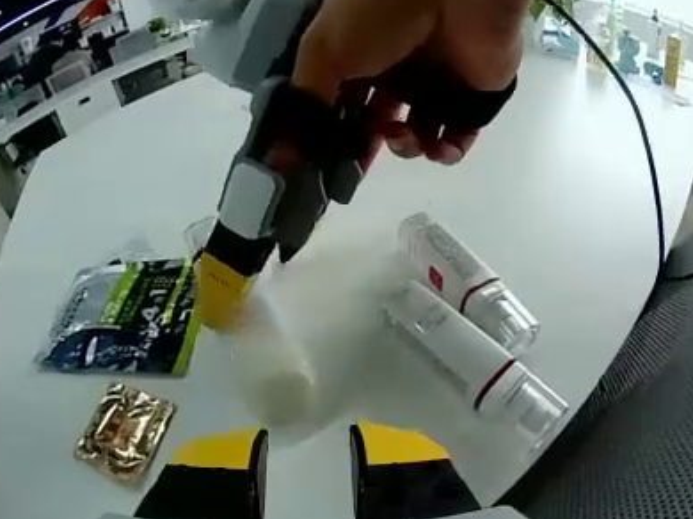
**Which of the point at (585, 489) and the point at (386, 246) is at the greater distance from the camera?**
point at (386, 246)

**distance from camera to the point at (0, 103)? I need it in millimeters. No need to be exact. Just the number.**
2869

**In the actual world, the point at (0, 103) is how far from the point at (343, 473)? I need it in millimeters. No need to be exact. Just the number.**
5460

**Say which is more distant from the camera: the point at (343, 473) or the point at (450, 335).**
point at (450, 335)

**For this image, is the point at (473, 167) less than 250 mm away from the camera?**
no

